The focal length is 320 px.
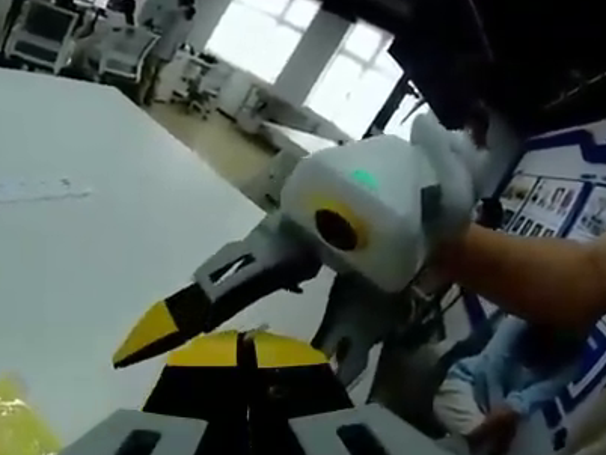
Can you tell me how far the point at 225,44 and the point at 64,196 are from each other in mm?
5454

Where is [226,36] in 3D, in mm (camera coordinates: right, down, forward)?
(-1239, -3319, 4740)

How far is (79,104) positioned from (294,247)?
2.778 feet

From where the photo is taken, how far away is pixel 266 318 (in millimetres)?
502

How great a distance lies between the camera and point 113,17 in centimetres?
216.6

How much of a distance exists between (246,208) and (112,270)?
0.454 m

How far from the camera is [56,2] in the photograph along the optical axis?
4.214 feet

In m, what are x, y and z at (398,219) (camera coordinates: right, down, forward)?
(0.037, -0.002, 0.119)

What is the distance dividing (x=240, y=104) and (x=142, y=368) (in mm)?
4948

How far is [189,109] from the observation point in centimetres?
432.9

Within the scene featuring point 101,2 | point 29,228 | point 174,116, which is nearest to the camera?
point 29,228

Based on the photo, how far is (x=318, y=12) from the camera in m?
4.355

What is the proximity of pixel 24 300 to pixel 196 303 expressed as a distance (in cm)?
25.3

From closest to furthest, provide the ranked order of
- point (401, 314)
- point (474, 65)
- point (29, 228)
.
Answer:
1. point (401, 314)
2. point (29, 228)
3. point (474, 65)

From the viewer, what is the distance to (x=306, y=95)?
15.461 feet

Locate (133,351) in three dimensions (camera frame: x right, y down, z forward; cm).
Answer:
(-8.3, 6.8, 14.0)

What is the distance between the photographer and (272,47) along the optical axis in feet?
15.248

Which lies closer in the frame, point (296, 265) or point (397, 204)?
point (397, 204)

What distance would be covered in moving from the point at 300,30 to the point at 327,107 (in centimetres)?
139.6

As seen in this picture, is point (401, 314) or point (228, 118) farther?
point (228, 118)

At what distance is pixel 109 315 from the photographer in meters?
0.316

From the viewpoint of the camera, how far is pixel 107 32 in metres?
2.076

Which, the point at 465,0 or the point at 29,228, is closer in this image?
the point at 29,228
